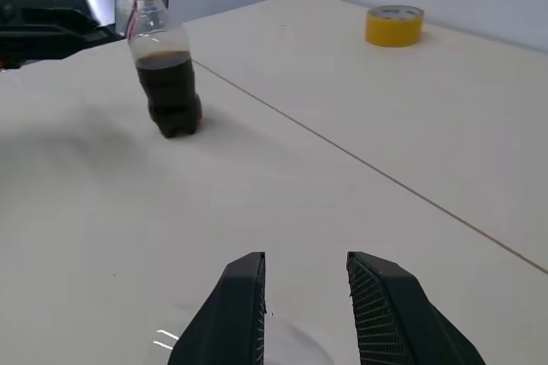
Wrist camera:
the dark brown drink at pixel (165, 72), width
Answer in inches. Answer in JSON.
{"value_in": 1.9}
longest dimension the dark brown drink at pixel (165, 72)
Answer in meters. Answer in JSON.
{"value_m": 0.084}
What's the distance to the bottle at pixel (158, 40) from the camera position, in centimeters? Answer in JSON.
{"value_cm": 37.4}
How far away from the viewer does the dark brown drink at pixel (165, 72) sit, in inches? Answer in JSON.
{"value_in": 15.2}
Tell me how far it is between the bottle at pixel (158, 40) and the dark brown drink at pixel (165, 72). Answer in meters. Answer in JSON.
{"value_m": 0.030}
